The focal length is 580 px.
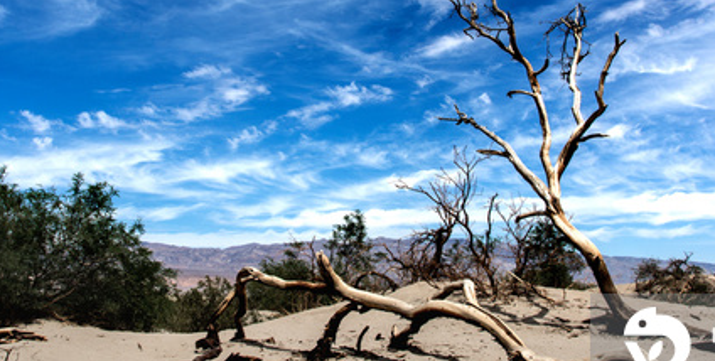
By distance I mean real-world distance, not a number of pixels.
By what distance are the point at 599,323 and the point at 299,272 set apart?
28.7ft

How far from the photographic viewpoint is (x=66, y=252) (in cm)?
1277

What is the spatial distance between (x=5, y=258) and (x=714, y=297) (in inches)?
581

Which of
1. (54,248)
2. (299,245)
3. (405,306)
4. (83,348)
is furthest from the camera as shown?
(299,245)

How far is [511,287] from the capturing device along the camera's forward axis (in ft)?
38.8

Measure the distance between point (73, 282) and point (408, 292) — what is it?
748 cm

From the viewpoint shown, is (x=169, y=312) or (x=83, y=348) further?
(x=169, y=312)

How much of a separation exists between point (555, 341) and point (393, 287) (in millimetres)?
4463

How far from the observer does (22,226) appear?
489 inches

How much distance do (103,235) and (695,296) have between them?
43.6ft

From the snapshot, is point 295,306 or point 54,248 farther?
point 295,306

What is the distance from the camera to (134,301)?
527 inches

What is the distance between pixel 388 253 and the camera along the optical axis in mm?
13455

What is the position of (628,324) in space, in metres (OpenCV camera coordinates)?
(4.15, 2.24, 9.18)

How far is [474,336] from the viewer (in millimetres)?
9300

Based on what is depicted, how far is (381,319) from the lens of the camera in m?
10.7

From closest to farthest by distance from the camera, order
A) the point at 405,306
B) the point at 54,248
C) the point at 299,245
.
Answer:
the point at 405,306
the point at 54,248
the point at 299,245

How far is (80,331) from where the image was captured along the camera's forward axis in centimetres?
1102

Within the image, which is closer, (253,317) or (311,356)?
(311,356)

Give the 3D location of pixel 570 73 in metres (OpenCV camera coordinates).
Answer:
(4.22, -2.12, 11.87)

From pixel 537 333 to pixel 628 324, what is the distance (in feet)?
4.40

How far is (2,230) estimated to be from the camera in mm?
12032

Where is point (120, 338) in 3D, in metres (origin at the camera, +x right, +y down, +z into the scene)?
(-4.44, 2.96, 10.54)
